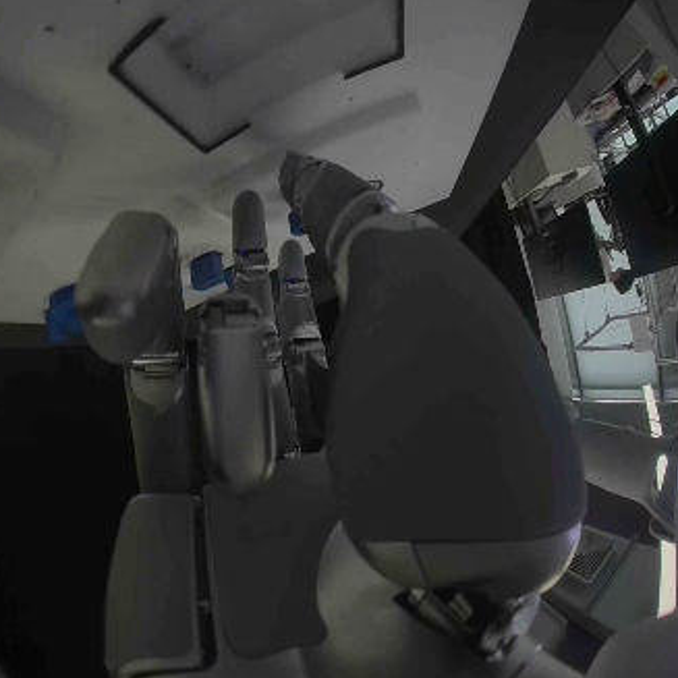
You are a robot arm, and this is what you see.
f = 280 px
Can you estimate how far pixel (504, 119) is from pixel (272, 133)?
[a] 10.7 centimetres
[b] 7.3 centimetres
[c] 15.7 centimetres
[c] 15.7 centimetres
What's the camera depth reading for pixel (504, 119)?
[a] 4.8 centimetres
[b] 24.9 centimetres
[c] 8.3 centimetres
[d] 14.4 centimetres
[d] 14.4 centimetres
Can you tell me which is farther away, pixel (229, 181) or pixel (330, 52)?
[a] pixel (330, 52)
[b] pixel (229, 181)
[b] pixel (229, 181)
